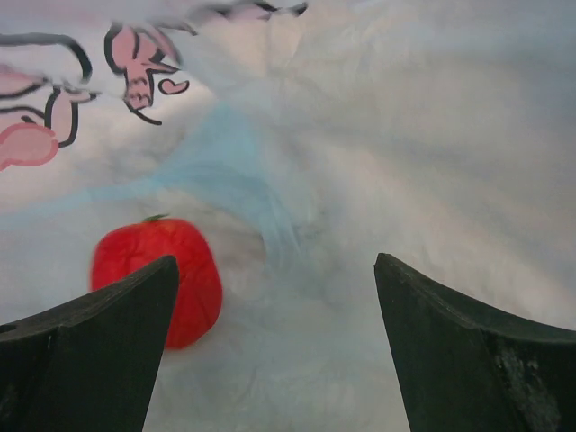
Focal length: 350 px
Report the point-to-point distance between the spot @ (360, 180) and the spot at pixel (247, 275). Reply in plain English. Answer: About 10 cm, straight-line.
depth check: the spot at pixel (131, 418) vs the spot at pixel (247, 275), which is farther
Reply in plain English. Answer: The spot at pixel (247, 275) is deeper.
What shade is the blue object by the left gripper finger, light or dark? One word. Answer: Red
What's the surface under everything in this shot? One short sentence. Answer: It's a pale, wrinkled sheet of fabric or plastic with some printed designs and a light blue patch.
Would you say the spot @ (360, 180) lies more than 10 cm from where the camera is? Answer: yep
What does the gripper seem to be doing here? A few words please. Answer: Reaching to pick something up
